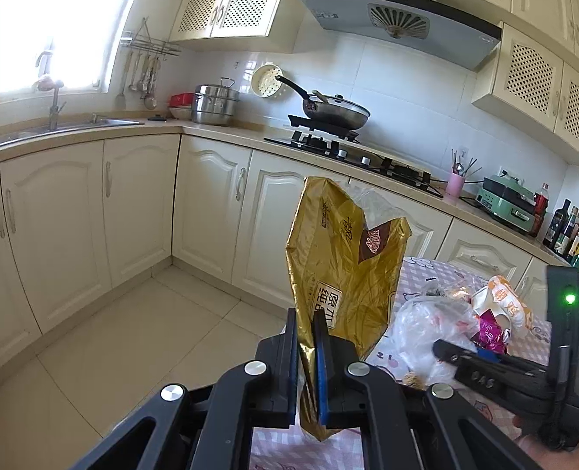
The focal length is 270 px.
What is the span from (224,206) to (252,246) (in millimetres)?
215

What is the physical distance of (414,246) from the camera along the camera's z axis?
904 mm

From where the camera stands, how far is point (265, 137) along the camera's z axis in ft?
4.022

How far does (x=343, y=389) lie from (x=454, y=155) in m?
1.439

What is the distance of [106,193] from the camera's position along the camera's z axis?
0.843m

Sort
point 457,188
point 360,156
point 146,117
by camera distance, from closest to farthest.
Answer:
1. point 360,156
2. point 457,188
3. point 146,117

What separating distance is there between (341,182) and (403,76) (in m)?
0.824

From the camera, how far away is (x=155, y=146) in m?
0.999

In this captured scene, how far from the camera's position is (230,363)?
3.094 feet

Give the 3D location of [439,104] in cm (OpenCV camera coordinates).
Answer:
(78.0, -70.9, 114.6)

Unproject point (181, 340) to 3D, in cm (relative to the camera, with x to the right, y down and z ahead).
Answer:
(-44.6, 42.2, 98.2)

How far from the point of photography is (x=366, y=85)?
1265mm

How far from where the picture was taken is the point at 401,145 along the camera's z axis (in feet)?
4.257

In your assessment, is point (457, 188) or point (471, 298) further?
point (457, 188)

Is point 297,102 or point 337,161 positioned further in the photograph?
point 297,102

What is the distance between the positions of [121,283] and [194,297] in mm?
370

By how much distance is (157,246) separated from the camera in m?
1.250

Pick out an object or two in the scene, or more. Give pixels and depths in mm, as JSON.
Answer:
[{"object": "gold snack bag", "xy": [344, 263], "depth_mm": 136}]
